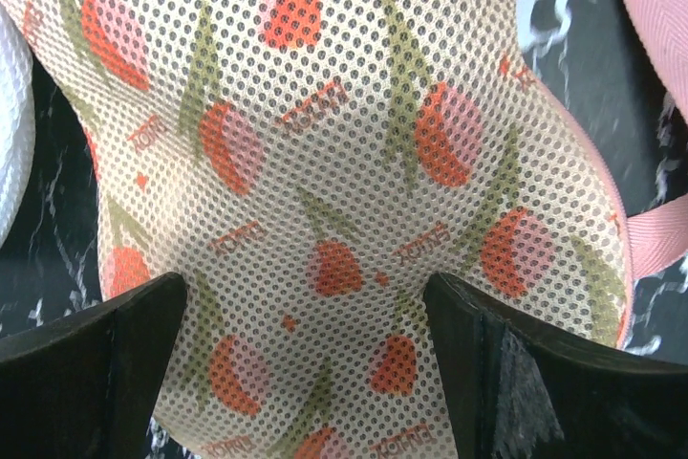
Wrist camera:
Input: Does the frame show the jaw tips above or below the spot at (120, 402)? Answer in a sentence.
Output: In the frame, the jaw tips are above the spot at (120, 402).
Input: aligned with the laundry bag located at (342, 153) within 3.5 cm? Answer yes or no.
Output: No
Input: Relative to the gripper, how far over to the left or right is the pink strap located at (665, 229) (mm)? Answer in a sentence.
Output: The lateral shift required before the jaws line up with the pink strap located at (665, 229) is 124 mm right.
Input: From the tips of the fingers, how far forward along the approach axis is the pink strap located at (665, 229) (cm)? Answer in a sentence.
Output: Depth-wise, along the approach, the pink strap located at (665, 229) lies in front of the fingers by 0.6 cm.
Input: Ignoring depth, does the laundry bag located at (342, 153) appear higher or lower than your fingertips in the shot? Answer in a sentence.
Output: In the shot, the laundry bag located at (342, 153) appears higher than the fingertips.
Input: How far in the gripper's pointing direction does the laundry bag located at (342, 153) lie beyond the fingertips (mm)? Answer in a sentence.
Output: Along where the gripper points, the separation between its tips and the laundry bag located at (342, 153) is 12 mm.
